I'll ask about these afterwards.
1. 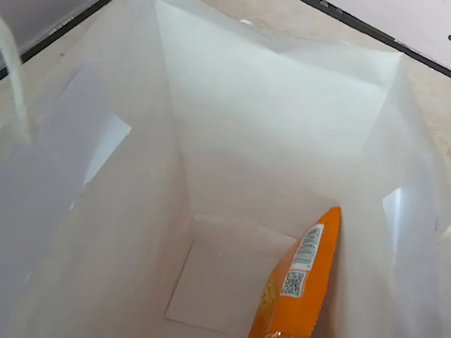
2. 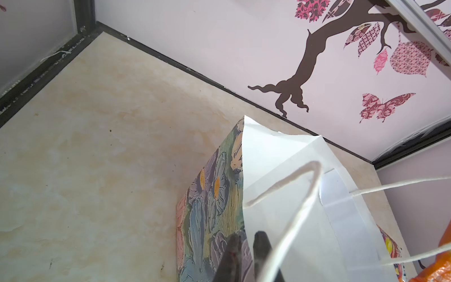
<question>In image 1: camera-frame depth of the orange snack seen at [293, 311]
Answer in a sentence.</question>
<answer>The orange snack seen at [293, 311] is at a depth of 24.6 centimeters.</answer>
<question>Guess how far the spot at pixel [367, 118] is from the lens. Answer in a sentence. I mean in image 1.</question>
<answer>The estimated depth of the spot at pixel [367, 118] from the camera is 19.2 centimeters.</answer>
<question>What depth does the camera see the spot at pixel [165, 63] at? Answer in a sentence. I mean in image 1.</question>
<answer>In camera coordinates, the spot at pixel [165, 63] has a depth of 21.2 centimeters.</answer>
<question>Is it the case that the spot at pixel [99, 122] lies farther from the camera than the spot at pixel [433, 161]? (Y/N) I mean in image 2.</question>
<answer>N</answer>
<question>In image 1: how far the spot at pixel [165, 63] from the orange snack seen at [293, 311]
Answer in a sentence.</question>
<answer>The segment joining the spot at pixel [165, 63] and the orange snack seen at [293, 311] has a length of 15.1 centimeters.</answer>
